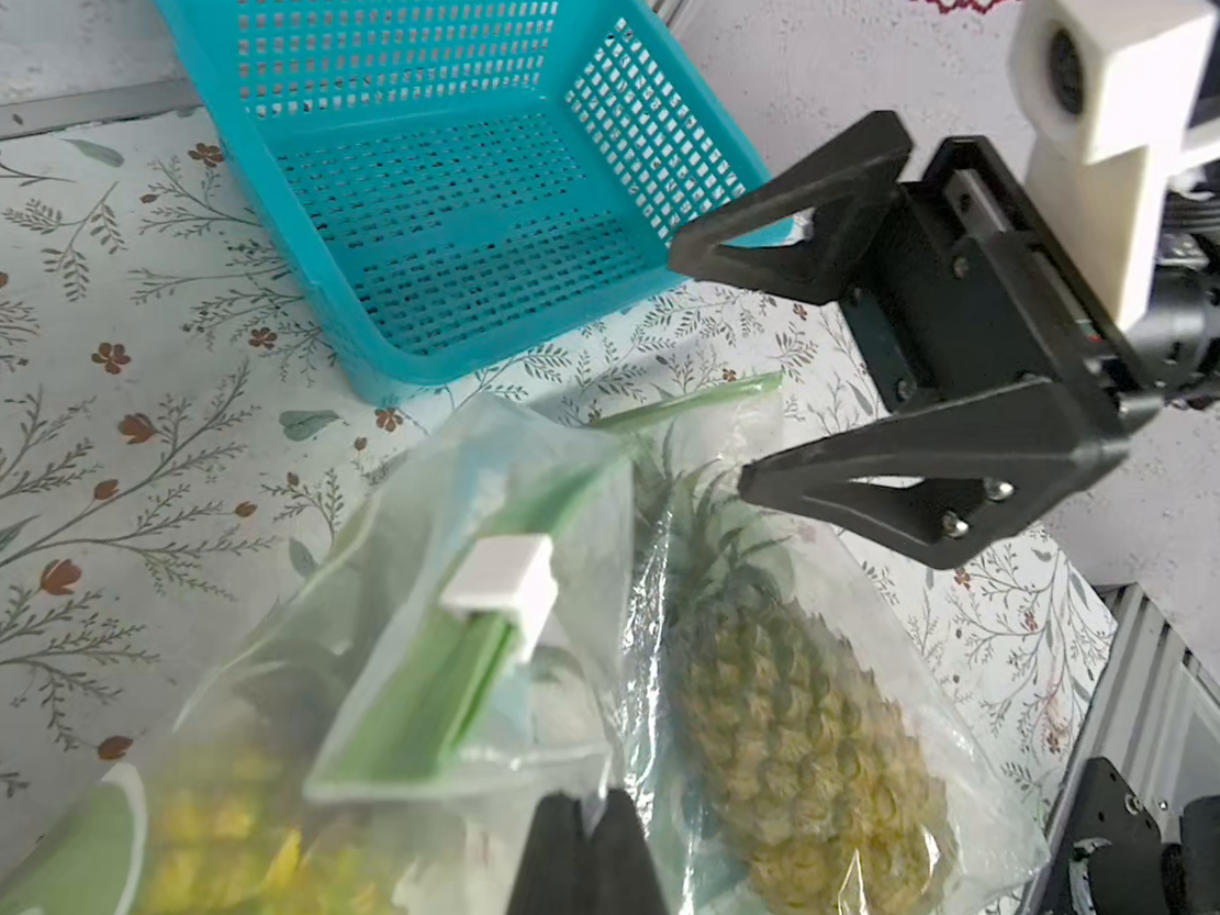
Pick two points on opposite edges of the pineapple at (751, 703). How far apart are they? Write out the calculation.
True span ≈ 9.3 cm
Opposite edges: (684, 743), (849, 645)
Span in pixels = √((849 − 684)² + (743 − 645)²) = 192 px
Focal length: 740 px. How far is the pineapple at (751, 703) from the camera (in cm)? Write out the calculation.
Distance from the camera = focal length × true span ÷ span in pixels = 740 × 9.3 ÷ 192 = 35.8 cm
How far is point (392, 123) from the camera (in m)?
0.539
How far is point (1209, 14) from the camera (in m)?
0.137
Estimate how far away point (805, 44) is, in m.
0.750
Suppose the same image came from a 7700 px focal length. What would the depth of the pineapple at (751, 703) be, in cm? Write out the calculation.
Distance from the camera = focal length × true span ÷ span in pixels = 7700 × 9.3 ÷ 192 = 373.0 cm
